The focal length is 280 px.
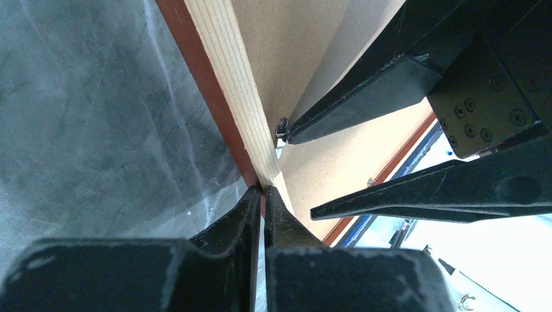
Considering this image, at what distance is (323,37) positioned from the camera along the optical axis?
0.457 feet

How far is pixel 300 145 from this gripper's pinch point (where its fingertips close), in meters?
0.046

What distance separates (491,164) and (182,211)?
0.406 ft

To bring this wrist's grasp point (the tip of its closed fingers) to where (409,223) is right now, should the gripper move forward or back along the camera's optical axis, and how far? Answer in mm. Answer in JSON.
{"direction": "forward", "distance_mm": 735}

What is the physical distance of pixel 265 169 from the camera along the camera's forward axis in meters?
0.134

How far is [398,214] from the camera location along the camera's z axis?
130 millimetres

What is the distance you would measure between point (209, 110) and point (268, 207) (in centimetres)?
4.7

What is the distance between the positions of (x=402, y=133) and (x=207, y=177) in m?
0.266

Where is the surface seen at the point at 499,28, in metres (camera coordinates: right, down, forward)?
(0.078, -0.045, 0.097)

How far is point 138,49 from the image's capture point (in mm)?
87

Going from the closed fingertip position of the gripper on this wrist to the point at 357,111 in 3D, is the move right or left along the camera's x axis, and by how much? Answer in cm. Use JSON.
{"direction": "right", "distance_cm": 4.4}

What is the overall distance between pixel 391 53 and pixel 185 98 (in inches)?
3.11

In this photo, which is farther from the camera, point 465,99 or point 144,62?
point 465,99

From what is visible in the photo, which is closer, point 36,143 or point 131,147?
point 36,143

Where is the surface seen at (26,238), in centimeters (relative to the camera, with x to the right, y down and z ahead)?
(-8.1, 2.6, 9.0)

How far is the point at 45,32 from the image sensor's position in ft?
0.227

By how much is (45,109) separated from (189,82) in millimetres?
45

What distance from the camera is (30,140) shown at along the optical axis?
7.8 centimetres

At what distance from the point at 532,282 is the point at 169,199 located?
2.663 meters

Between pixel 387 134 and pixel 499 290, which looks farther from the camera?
pixel 499 290

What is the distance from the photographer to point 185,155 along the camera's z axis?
0.396ft

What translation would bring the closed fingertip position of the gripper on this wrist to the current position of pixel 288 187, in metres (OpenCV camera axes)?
(0.015, 0.003, 0.044)

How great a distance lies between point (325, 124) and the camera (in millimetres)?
135

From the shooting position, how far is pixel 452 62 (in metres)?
0.116

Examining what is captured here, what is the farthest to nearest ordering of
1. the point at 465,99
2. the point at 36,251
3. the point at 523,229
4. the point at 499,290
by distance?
the point at 499,290
the point at 523,229
the point at 465,99
the point at 36,251

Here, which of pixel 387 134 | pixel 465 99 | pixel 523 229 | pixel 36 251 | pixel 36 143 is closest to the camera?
pixel 36 251

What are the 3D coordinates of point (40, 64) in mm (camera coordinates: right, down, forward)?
(-61, -24, 72)
